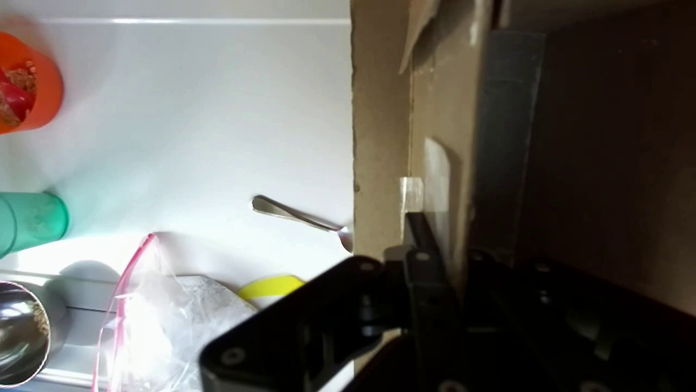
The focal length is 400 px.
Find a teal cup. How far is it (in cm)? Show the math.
Location: (35, 220)
Opposite edges: (34, 192), (34, 246)
Size in the image = 246 − 192 = 54 px
True size ≈ 6.5 cm
Depth = focal length × true size ÷ size in the image = 400 × 6.5 ÷ 54 = 48.1 cm
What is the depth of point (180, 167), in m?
0.49
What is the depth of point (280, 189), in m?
0.47
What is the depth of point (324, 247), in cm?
46.8
